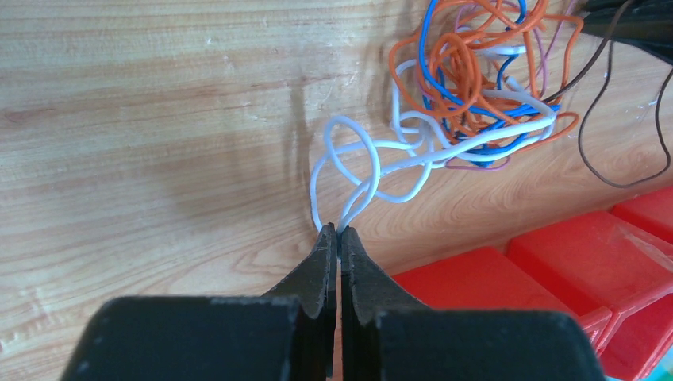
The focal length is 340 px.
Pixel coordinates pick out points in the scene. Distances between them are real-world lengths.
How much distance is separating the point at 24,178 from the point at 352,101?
0.120 metres

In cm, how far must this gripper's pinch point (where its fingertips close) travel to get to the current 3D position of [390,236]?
5.5

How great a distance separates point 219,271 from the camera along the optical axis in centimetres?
16.0

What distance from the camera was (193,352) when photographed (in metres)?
0.031

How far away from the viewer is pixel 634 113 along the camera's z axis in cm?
23.9

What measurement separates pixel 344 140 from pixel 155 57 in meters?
0.078

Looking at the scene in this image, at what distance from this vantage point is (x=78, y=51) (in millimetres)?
102

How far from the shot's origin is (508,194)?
0.223m

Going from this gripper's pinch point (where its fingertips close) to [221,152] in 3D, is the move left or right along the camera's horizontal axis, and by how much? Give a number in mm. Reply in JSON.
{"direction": "left", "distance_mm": 46}

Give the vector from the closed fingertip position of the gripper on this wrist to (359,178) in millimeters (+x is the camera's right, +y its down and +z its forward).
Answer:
(10, -25, 18)

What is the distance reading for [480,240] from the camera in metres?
0.234

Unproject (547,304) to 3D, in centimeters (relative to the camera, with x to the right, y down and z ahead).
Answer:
(11.3, 6.1, 18.8)

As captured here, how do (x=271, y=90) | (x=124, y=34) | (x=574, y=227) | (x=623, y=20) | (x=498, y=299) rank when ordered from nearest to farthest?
(x=124, y=34) < (x=271, y=90) < (x=623, y=20) < (x=498, y=299) < (x=574, y=227)

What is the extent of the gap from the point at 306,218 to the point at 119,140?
0.083 m

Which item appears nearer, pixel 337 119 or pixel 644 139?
pixel 337 119

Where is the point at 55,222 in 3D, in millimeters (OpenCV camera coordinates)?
(-103, 10, 122)

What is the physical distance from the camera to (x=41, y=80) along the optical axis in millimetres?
102

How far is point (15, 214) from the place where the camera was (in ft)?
0.379

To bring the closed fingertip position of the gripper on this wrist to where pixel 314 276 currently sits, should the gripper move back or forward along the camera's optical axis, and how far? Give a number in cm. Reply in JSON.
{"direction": "back", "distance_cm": 5.8}

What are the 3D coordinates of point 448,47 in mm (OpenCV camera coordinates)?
(45, -62, 145)

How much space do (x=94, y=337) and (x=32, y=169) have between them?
114mm

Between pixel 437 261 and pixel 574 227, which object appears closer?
pixel 437 261

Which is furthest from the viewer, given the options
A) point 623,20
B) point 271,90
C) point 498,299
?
point 498,299

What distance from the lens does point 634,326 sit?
275 millimetres

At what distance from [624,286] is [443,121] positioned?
0.153 m

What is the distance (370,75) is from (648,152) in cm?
26.6
